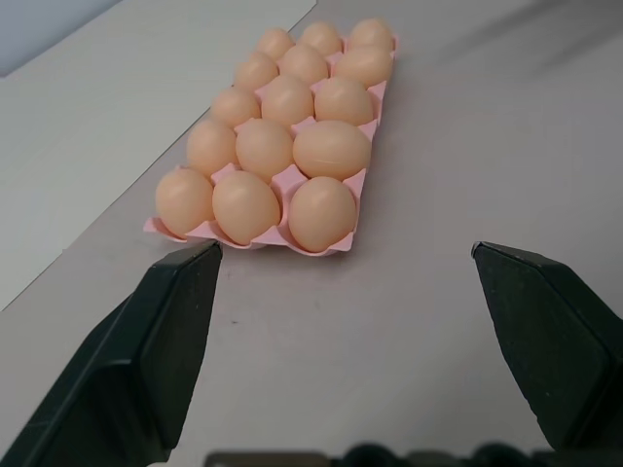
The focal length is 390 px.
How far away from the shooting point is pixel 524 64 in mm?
304

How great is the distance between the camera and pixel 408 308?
19.9 centimetres

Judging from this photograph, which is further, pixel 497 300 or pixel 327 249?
pixel 327 249

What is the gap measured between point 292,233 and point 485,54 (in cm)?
24.5

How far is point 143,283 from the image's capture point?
72mm

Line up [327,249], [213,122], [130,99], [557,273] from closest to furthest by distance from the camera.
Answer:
1. [557,273]
2. [327,249]
3. [213,122]
4. [130,99]

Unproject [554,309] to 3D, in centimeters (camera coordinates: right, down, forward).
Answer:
(4.5, 1.4, 7.1)

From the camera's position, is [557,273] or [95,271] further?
[95,271]

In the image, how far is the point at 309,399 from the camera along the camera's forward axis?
182mm

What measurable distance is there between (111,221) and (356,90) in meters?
0.211

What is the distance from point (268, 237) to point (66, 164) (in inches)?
10.59

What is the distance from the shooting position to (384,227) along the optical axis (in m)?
0.238

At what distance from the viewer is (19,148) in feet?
1.321

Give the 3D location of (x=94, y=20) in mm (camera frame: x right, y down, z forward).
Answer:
(-353, -348, 613)

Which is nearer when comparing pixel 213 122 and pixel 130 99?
pixel 213 122

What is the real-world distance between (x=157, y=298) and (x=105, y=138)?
14.71 inches

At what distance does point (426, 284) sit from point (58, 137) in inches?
15.85

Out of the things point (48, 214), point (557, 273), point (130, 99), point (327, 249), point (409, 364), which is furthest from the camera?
point (130, 99)

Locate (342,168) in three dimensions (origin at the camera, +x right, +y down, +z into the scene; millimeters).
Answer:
(18, -40, 231)

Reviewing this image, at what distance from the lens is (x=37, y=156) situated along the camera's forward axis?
15.18 inches

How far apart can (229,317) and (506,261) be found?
0.558 ft

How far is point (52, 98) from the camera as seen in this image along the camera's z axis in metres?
0.464

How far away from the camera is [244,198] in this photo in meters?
0.219
